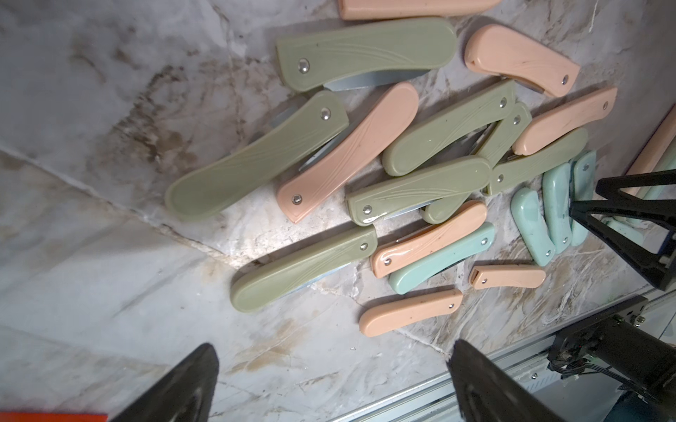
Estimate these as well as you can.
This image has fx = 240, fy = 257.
The way the sage-green fruit knife at pixel (x=289, y=273) must go, vertically in the frame, to land at the sage green knife at pixel (x=217, y=185) is up.
With the camera unmoved, the horizontal direction the sage green knife at pixel (x=217, y=185) must move in to be centred is right.
